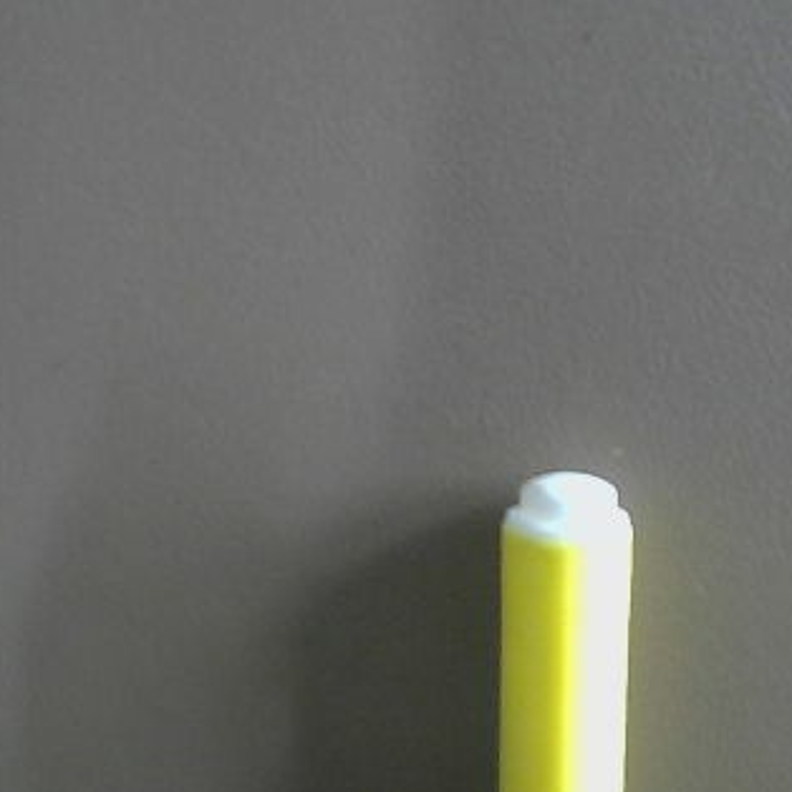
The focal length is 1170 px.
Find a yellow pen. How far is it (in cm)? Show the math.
Position in the image: (568, 533)
Edges: (500, 709), (623, 711)
Size in the image = √((623 - 500)² + (711 - 709)²) = 123 px
Actual size ≈ 1.6 cm
Depth = focal length · actual size / size in the image = 1170 · 1.6 / 123 = 15.2 cm
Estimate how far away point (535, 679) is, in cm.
14.6
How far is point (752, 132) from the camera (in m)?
0.15
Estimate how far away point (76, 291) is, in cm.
15.5
